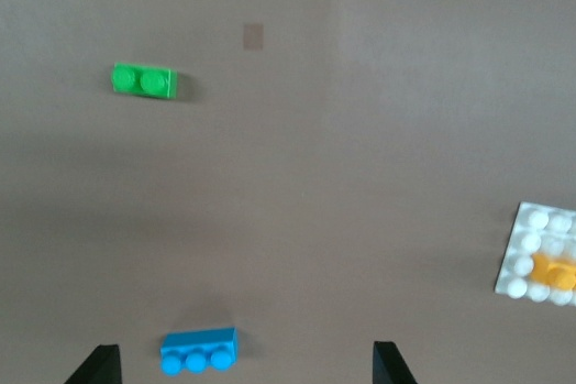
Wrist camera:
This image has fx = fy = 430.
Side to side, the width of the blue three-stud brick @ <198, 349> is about 57 mm.
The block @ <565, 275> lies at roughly 531 mm from the camera.
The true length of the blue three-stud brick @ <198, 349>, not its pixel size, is 97 mm.
